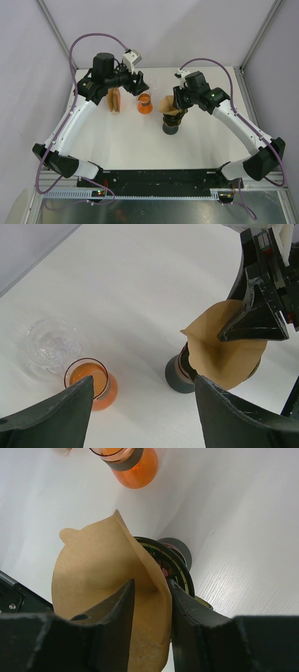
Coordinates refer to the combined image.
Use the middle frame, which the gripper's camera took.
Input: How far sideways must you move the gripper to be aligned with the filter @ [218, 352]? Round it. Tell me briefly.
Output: Probably 0.10 m right.
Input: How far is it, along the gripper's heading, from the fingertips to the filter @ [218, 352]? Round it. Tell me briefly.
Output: 0.12 m forward.
